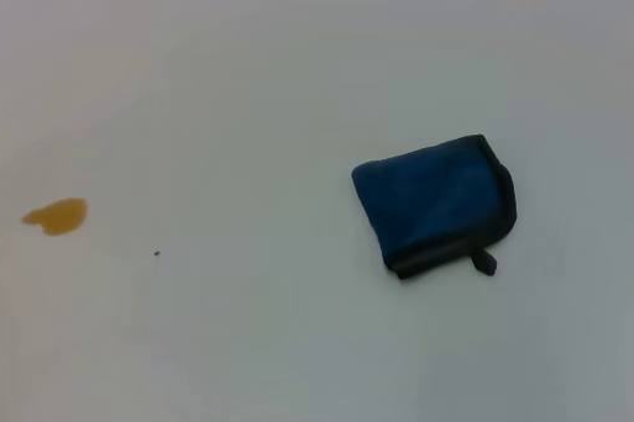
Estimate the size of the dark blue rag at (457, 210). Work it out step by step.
Real span ≈ 11.2 cm
Edge pixels: (376, 232), (514, 196)
Apparent span = √((514 − 376)² + (232 − 196)²) = 143 px
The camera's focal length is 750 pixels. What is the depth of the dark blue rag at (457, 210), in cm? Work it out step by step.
Depth = focal length × real span ÷ apparent span = 750 × 11.2 ÷ 143 = 58.7 cm
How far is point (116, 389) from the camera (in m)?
0.522
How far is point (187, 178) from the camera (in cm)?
62.0
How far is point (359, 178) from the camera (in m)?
0.591
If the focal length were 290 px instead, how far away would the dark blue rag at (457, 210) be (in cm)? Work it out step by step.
Depth = focal length × real span ÷ apparent span = 290 × 11.2 ÷ 143 = 22.7 cm
